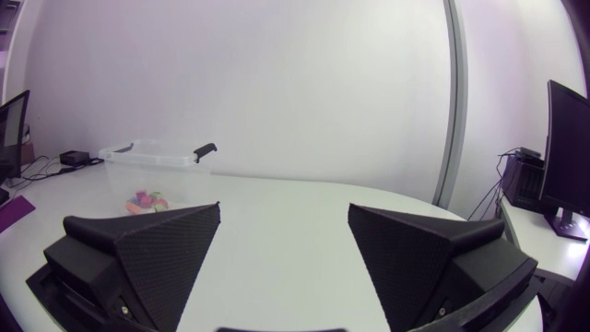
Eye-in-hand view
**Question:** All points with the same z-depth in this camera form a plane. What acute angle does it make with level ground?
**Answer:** 74°

